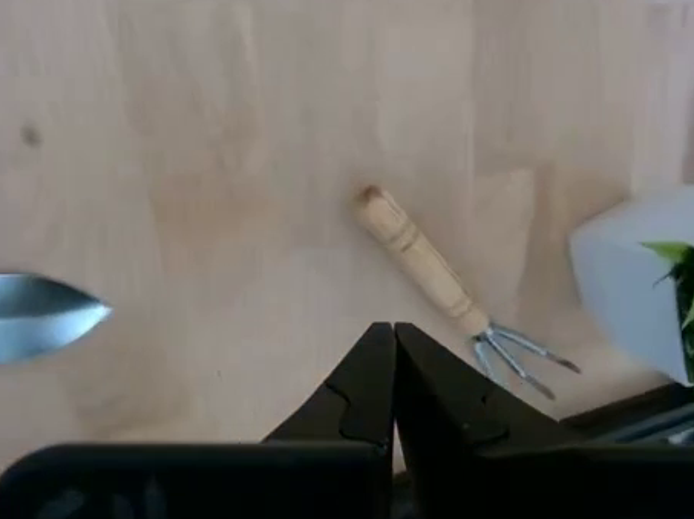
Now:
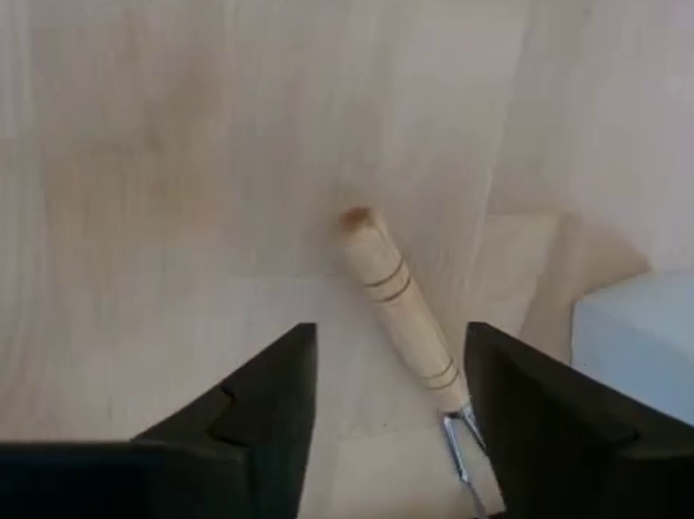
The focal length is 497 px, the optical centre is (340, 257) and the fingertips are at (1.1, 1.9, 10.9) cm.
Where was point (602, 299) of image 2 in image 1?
[589, 230]
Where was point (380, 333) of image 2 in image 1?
[403, 276]
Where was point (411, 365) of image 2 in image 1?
[432, 298]
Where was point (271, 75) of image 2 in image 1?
[290, 104]
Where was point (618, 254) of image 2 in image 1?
[596, 190]
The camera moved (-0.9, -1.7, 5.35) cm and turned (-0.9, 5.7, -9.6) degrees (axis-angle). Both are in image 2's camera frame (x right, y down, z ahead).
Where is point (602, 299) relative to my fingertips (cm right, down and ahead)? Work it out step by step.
Match in image 1: (589, 230)
Lens distortion: small
With the camera's turn undone = (589, 230) rotated by (0.9, -5.7, 9.6) degrees = (532, 260)
Disparity in x = 532 − 602 = -70 px
Pixels from centre = 532 − 340 = 192 px
Depth = (focal length × move right − pixels from centre × move ahead) ÷ disparity = (497 × (-0.9) − 192 × 5.35) ÷ (-70) = (-447.3 − 1027.2) ÷ (-70) = -1474.5 ÷ (-70) = 21.1 cm
Right of the camera ≈ 11.3 cm
Down from the camera ≈ 1.8 cm
From the fingertips = (right, down, depth) − fingertips = (11.3, 1.8, 21.1) − (1.1, 1.9, 10.9) = (10.2, -0.1, 10.2) cm
Is that point where the fingertips would close? no
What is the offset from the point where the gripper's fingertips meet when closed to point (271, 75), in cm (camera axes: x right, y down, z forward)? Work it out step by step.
Match in image 1: (290, 104)
Lens distortion: small
With the camera's turn undone = (290, 104) rotated by (0.9, -5.7, 9.6) degrees = (267, 83)
Disparity in y = 83 − 75 = 8 px, too small to triangulate
Depth by eye ≈ 13.8 cm
Right of the camera = (x − centre x) × depth ÷ focal length = (271 − 340) × 13.8 ÷ 497 = -1.9 cm
Down from the camera = (y − centre y) × depth ÷ focal length = (75 − 257) × 13.8 ÷ 497 = -5.1 cm
From the fingertips = (right, down, depth) − fingertips = (-1.9, -5.1, 13.8) − (1.1, 1.9, 10.9) = (-3.0, -7.0, 2.9) cm
Is that point where the fingertips would close? no
